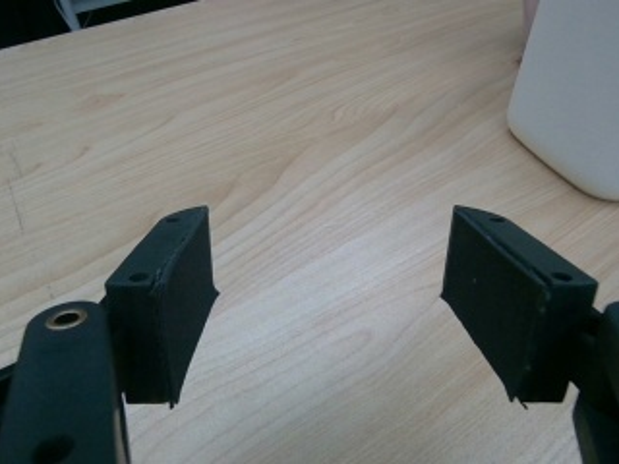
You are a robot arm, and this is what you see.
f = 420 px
[request] Could you tell me how far apart point (351, 232) and the bin seen at (614, 95) really are?
[reply] 14.8 cm
[request] distance from camera to the bin seen at (614, 95)?
[reply] 21.2 cm
[request] i need the depth for point (99, 335)
[reply] 6.5 cm
[request] Point (461, 374) from point (70, 76), distance?
[reply] 39.8 cm
